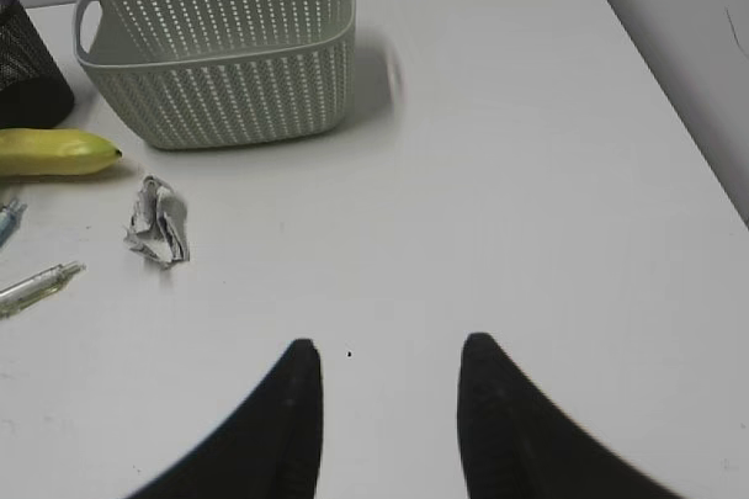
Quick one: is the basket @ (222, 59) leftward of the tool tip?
Yes

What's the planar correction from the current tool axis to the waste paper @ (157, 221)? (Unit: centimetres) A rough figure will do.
Left: 16 centimeters, down: 8 centimeters

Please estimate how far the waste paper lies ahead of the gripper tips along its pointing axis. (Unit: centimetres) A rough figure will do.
31 centimeters

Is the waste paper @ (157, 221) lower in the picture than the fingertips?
No

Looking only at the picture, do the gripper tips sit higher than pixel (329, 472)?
Yes

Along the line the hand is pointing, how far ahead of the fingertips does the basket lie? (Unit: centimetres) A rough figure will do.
34 centimeters

